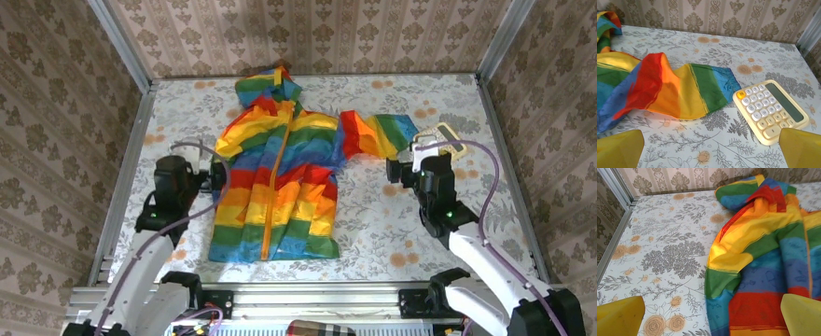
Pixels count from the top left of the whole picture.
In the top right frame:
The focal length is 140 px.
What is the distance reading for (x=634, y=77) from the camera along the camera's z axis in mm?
288

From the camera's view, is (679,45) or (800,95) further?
(679,45)

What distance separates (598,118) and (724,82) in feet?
0.840

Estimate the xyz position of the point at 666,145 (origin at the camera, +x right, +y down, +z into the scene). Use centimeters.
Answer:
(-7.6, 10.9, 23.9)

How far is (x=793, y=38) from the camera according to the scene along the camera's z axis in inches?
20.51

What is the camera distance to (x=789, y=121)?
10.36 inches

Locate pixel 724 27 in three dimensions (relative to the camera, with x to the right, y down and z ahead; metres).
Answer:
(0.054, -0.209, 0.507)

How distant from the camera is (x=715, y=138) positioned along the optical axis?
0.256 meters

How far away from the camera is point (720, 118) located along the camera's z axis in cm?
28.4

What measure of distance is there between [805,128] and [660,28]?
550mm

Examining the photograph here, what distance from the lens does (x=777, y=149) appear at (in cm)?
25.3

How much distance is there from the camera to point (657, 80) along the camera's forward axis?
0.313 meters

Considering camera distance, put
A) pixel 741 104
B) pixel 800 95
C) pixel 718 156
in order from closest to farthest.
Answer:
pixel 718 156 < pixel 741 104 < pixel 800 95

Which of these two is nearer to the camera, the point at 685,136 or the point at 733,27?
the point at 685,136

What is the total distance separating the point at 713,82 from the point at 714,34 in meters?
0.264

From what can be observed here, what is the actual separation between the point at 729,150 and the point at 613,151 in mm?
214

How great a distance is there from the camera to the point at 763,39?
1.748 ft
